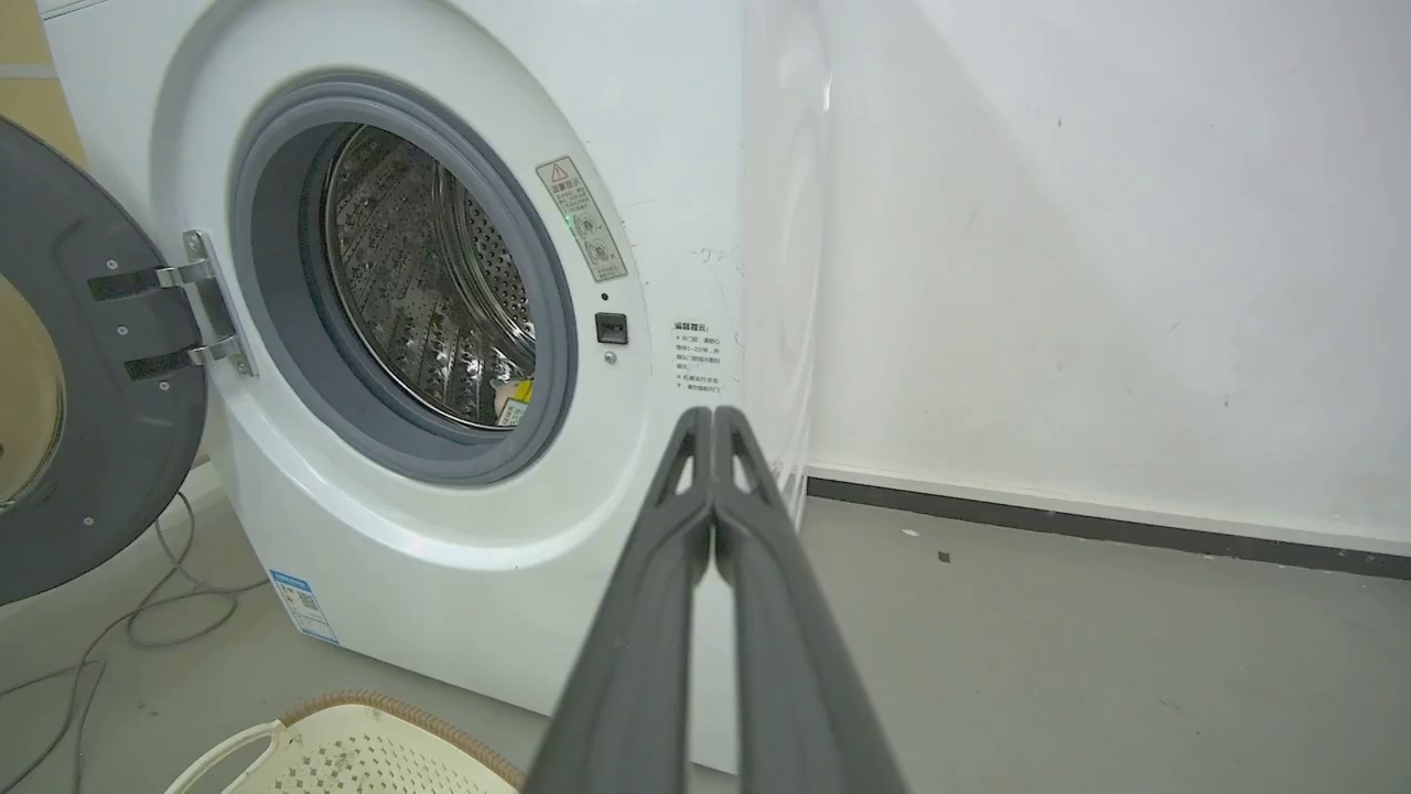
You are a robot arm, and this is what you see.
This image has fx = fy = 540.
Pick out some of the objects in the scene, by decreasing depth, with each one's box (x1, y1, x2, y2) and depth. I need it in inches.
white washing machine: [0, 0, 830, 712]; 25.5 in
white laundry basket: [166, 690, 523, 794]; 19.6 in

